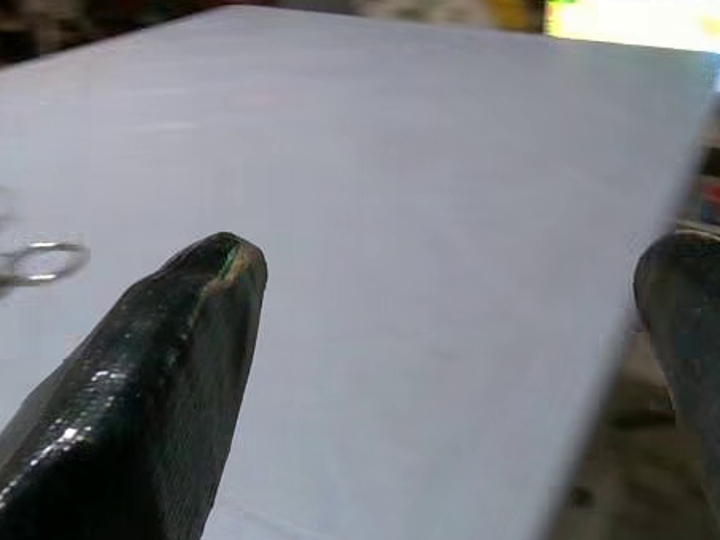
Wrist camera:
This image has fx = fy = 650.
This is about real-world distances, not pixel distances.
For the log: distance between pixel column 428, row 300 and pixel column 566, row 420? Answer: approximately 9.6 cm
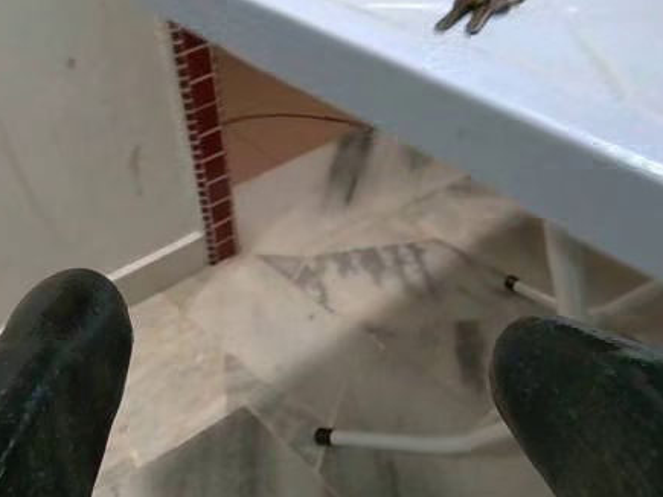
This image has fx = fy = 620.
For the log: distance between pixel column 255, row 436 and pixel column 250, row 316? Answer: approximately 25.2 cm
